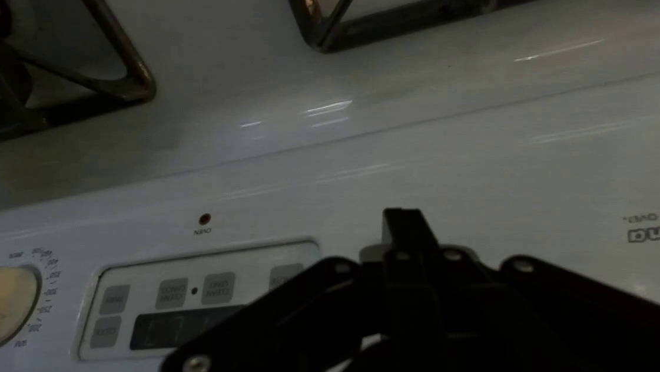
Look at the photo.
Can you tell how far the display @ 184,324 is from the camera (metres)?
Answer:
0.225 metres.
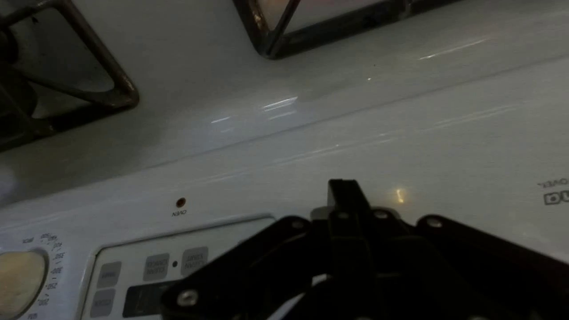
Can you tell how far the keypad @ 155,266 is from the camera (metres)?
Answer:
0.213 metres.
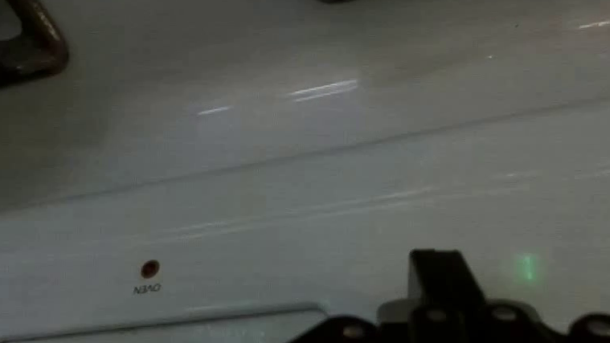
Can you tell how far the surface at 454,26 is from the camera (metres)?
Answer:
0.299 metres.
